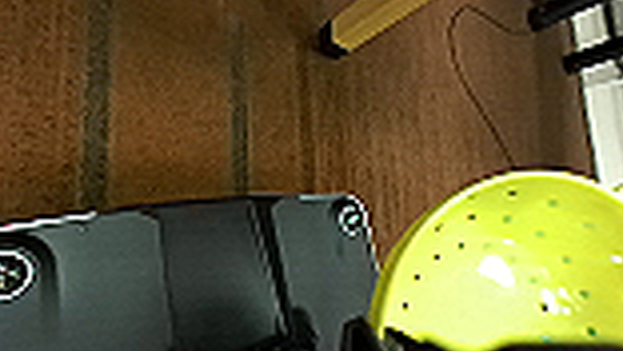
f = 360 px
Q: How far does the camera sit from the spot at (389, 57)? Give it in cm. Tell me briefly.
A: The depth of the spot at (389, 57) is 135.0 centimetres.
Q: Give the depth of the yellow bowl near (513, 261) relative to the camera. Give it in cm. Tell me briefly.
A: The yellow bowl near (513, 261) is at a depth of 15.9 centimetres.
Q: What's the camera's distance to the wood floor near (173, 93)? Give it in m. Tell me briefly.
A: From the viewpoint of this photo, the wood floor near (173, 93) is 0.830 metres away.
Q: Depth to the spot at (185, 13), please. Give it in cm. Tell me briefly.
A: Looking through the camera, the spot at (185, 13) is about 87.7 centimetres away.
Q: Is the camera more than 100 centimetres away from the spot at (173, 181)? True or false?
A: False
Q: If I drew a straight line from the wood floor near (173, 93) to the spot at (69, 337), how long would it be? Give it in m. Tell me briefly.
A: Between the wood floor near (173, 93) and the spot at (69, 337), the distance is 0.555 metres.
